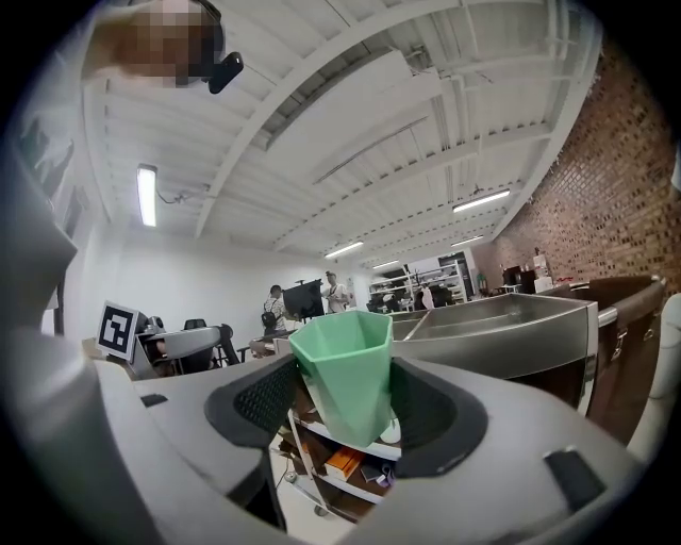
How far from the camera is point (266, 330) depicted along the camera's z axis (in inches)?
127.21

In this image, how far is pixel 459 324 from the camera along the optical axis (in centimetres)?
51.0

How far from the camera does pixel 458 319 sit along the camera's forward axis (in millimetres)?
533

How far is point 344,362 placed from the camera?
0.229 feet

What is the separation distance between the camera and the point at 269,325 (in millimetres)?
3280

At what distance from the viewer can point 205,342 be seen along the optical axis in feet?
0.464
